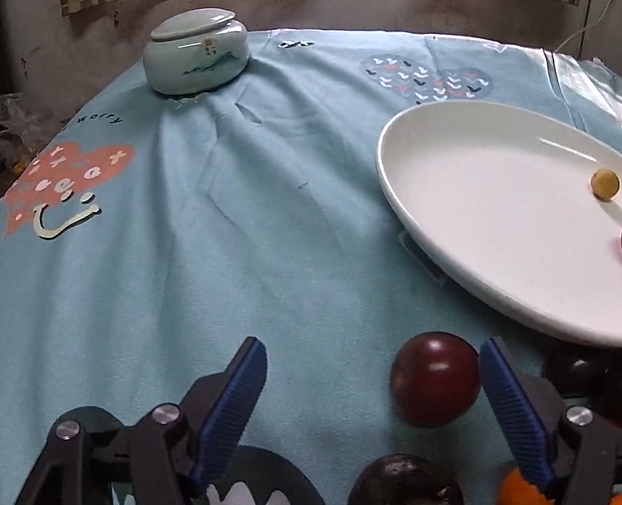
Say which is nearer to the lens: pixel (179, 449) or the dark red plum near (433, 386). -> Pixel (179, 449)
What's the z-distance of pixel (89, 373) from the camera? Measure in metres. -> Around 0.163 m
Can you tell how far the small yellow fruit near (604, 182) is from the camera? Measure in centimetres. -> Around 22.3 cm
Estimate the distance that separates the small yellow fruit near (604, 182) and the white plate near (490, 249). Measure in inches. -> Around 5.6 in
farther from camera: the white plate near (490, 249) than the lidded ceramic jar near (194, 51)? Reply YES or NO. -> NO
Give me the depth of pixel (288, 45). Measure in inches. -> Around 17.8 in
